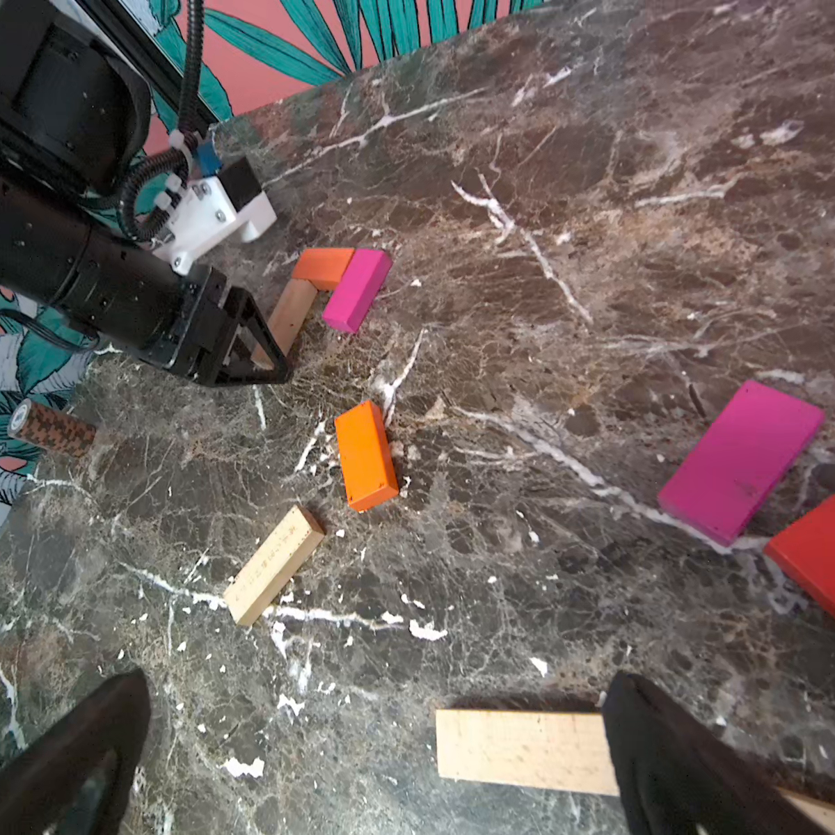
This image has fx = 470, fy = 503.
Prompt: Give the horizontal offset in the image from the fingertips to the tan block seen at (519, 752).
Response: 6.0 cm right, more or less.

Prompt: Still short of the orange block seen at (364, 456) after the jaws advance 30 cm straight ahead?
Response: Nope.

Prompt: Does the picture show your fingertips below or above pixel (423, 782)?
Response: The fingertips appear above pixel (423, 782) in the picture.

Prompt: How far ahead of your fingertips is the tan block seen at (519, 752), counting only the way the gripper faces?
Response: Around 5.4 cm to go.

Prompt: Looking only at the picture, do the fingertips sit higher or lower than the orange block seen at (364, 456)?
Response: The fingertips are lower in the picture.

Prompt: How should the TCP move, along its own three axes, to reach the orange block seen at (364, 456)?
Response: Move the gripper 0.6 cm left, 5.6 cm down and 19.0 cm forward.

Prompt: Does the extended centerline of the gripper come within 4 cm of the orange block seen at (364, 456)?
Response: Nope.

